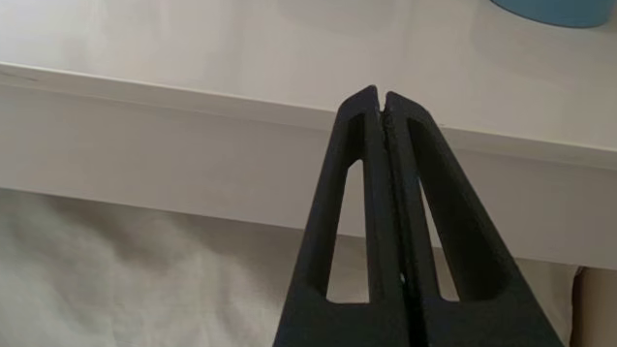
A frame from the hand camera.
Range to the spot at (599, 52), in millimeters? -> 490
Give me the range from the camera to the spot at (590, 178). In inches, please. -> 15.4
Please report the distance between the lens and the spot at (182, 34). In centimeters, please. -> 43.5
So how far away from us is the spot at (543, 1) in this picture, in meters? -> 0.520
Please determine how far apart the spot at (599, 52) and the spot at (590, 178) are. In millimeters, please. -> 150
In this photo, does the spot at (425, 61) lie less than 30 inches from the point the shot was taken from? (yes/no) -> yes
